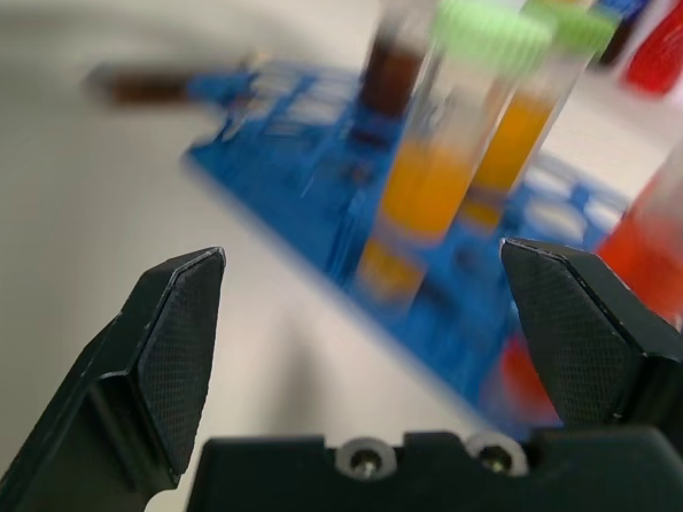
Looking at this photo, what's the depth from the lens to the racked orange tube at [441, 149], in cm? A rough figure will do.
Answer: The depth is 15 cm.
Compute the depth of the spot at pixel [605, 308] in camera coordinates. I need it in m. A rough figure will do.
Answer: It's about 0.07 m away.
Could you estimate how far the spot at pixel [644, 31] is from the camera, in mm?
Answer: Close to 612 mm.
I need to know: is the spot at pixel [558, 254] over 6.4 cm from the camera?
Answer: yep
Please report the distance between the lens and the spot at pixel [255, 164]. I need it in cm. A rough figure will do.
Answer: Close to 22 cm.
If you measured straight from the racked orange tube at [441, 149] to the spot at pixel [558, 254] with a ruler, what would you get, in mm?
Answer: I'd say 75 mm.
